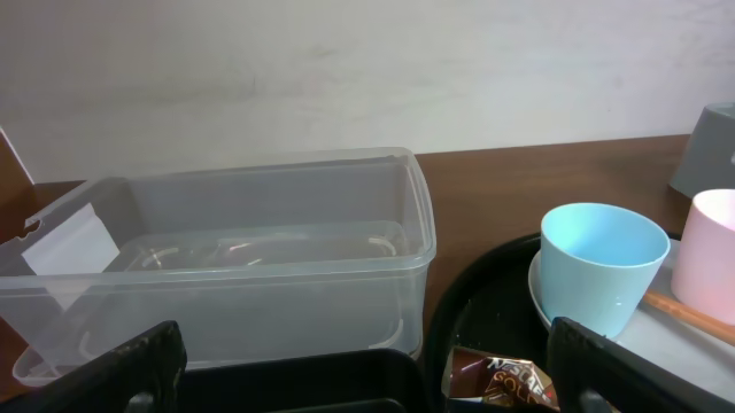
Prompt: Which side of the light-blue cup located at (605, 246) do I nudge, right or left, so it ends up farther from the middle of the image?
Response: left

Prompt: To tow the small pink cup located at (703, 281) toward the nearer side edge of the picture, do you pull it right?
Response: yes

